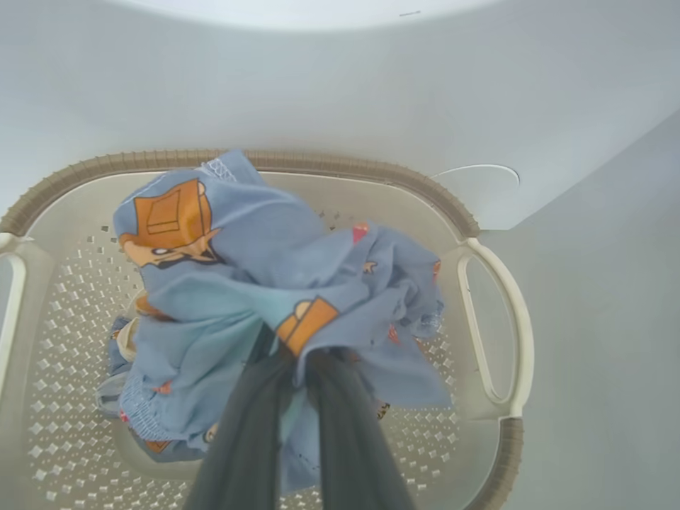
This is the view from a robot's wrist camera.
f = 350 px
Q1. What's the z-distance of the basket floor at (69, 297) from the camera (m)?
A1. 0.206 meters

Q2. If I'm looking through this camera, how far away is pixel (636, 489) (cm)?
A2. 33.1 centimeters

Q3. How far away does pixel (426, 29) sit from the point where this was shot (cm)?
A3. 15.5 centimeters

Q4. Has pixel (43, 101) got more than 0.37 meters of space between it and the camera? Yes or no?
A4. no

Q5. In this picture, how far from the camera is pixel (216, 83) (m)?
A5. 0.163 meters

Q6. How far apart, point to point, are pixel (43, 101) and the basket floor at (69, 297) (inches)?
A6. 4.7 inches

